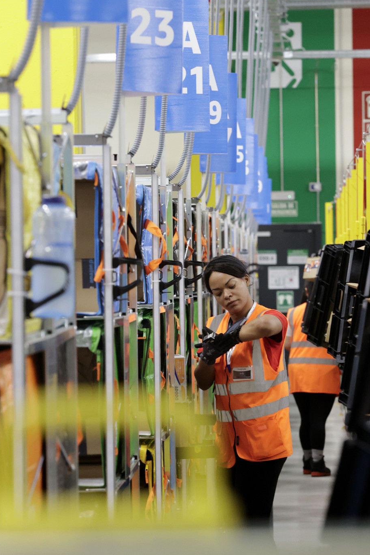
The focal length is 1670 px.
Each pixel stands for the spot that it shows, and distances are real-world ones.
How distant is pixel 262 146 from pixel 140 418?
19.7 m

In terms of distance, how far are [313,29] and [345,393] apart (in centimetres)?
2639

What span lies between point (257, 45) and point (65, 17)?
710 inches

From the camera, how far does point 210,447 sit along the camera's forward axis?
9.57 metres

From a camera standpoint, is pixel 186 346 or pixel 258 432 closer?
pixel 258 432

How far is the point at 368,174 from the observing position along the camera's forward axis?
18.3m

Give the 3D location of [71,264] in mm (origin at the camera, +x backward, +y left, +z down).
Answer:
(-4146, 281, -32)

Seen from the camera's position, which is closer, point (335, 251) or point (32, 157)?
point (32, 157)

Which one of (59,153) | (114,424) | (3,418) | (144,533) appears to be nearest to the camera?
(144,533)

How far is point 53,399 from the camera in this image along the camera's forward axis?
4.60 metres

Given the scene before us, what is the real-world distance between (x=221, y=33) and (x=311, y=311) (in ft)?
52.3

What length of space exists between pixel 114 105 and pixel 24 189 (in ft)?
7.16

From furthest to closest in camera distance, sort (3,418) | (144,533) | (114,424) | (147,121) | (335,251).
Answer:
1. (147,121)
2. (335,251)
3. (114,424)
4. (3,418)
5. (144,533)

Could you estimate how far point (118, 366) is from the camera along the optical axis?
651 cm

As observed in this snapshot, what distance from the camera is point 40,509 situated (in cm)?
443

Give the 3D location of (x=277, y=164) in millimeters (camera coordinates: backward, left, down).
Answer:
(-35808, -1979, -2434)

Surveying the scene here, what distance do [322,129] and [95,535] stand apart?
3346 centimetres

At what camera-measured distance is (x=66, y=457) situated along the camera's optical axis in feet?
15.9

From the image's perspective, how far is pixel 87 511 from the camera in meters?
5.86

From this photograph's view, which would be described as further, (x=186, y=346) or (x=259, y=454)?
(x=186, y=346)

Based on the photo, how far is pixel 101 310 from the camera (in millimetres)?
6316

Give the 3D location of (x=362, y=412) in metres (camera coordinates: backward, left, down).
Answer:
(-4.26, -0.45, 0.34)

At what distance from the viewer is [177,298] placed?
10728 mm
